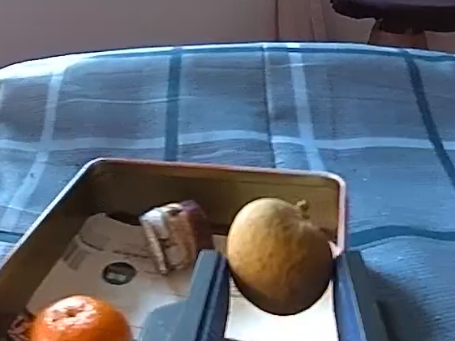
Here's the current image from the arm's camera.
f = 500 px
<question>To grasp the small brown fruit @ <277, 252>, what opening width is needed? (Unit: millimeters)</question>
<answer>Edge to edge, the small brown fruit @ <277, 252> spans 23 millimeters.</answer>
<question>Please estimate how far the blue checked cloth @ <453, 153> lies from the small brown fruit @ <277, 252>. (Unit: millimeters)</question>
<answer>Straight-line distance, the blue checked cloth @ <453, 153> to the small brown fruit @ <277, 252>: 298 millimeters.</answer>
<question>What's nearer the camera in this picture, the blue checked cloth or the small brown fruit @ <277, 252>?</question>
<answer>Measured from the camera, the closer of the blue checked cloth and the small brown fruit @ <277, 252> is the small brown fruit.</answer>
